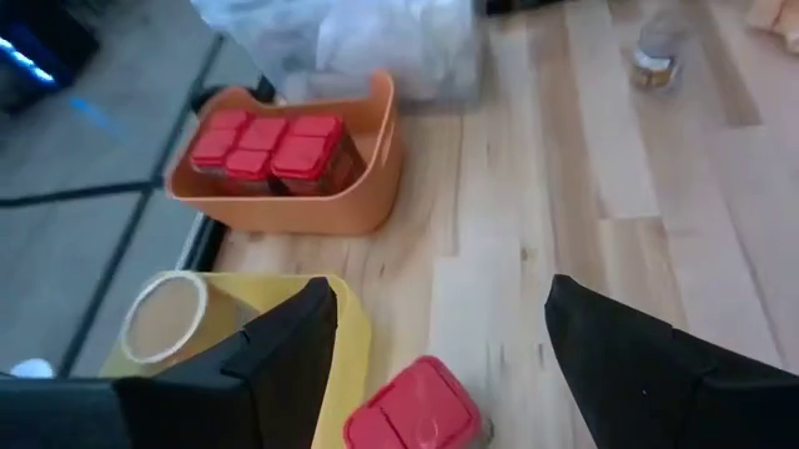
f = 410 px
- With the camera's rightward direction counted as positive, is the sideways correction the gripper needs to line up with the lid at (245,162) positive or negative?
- negative
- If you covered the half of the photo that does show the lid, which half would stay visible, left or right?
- right
